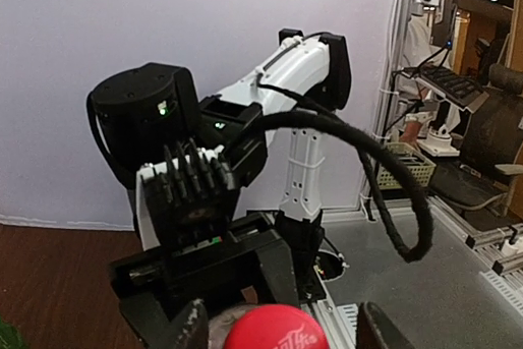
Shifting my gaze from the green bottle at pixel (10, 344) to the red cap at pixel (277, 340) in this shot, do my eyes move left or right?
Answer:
right
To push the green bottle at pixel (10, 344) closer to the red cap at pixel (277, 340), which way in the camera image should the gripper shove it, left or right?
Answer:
right
